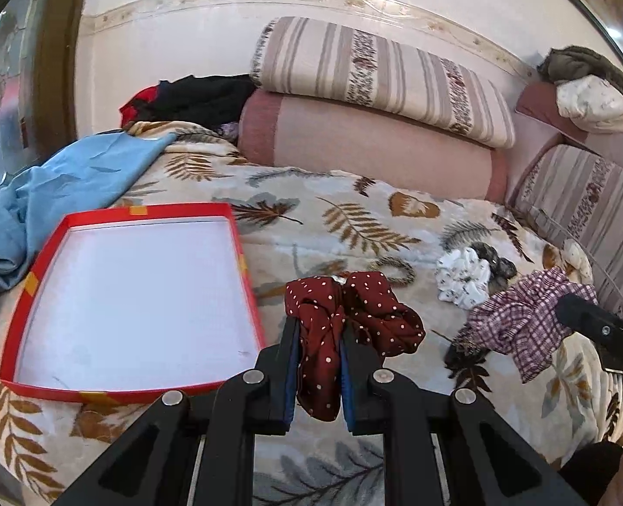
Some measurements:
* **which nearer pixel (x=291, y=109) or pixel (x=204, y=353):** Pixel (x=204, y=353)
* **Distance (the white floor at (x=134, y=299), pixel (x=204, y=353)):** 10 cm
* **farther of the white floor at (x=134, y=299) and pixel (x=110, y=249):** Pixel (x=110, y=249)
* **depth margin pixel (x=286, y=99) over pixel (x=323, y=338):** 48 cm
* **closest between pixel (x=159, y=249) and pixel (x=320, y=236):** Pixel (x=159, y=249)
